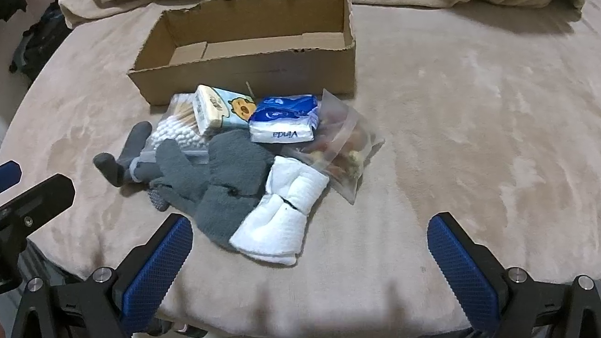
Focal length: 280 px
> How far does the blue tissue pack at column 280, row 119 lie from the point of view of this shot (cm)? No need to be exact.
24
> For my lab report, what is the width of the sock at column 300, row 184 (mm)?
45
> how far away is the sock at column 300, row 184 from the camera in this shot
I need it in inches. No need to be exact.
9
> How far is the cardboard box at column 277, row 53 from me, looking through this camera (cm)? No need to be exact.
25
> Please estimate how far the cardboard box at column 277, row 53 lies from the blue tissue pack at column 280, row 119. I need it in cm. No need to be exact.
6
